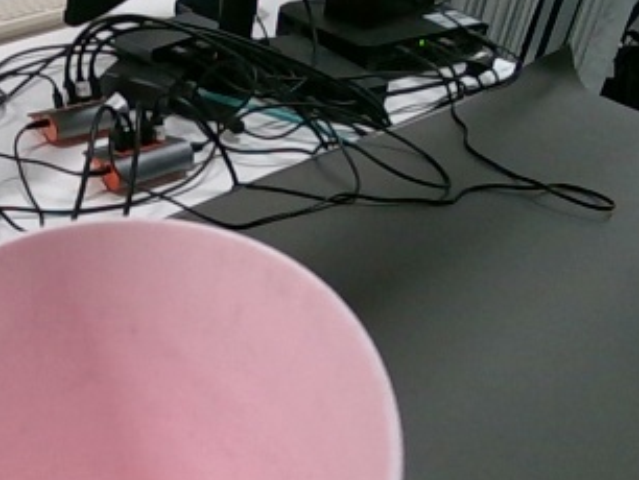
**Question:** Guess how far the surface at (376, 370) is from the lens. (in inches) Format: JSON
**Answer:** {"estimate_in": 4.3}

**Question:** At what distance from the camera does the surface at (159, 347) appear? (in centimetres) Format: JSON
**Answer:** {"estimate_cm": 13.6}

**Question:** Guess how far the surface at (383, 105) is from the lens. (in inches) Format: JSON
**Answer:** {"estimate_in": 39.1}

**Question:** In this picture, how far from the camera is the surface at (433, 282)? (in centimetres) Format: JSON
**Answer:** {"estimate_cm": 71.5}

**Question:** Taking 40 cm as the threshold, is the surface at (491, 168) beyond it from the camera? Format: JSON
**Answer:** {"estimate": true}

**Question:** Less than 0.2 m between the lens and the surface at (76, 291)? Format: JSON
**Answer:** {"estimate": true}

